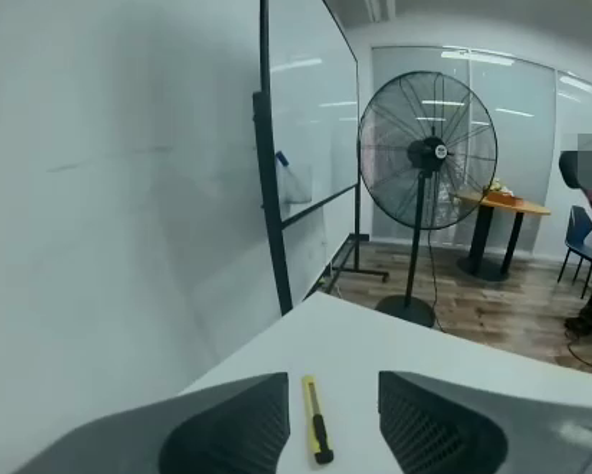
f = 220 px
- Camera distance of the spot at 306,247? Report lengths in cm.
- Roughly 140.4 centimeters.
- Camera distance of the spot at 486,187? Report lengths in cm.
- Roughly 82.0 centimeters.
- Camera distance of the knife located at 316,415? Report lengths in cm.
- Roughly 15.5 centimeters.
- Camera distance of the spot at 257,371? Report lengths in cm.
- Roughly 23.2 centimeters.
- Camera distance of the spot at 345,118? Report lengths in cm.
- Roughly 106.9 centimeters.
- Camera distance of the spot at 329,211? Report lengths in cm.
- Roughly 175.9 centimeters.
